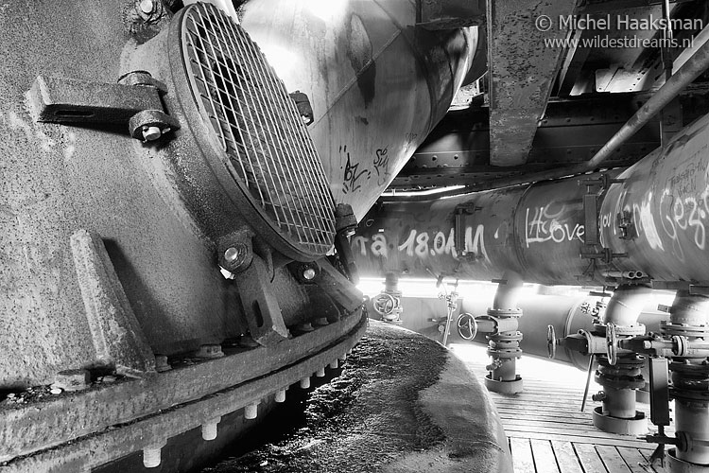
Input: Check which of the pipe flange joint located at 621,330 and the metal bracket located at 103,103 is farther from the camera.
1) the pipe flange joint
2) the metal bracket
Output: 1) the pipe flange joint
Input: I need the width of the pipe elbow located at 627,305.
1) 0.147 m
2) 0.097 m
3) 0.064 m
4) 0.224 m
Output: 4) 0.224 m
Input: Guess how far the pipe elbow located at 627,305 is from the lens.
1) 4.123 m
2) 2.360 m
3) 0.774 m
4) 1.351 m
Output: 1) 4.123 m
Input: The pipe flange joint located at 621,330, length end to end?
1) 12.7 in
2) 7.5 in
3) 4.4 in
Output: 1) 12.7 in
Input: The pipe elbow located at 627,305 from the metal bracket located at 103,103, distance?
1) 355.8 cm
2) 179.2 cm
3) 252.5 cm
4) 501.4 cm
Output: 1) 355.8 cm
